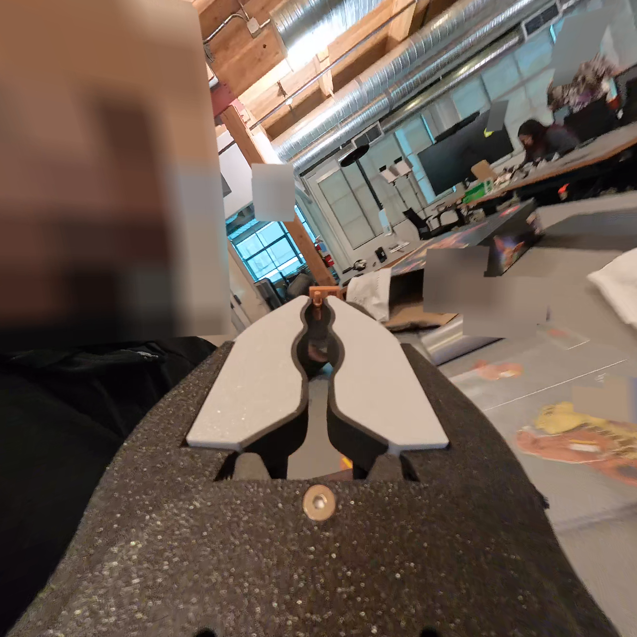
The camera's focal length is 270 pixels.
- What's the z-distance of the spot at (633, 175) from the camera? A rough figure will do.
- 182 centimeters
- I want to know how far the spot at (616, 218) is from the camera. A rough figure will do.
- 43 centimeters
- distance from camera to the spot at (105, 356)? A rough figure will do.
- 31 centimeters
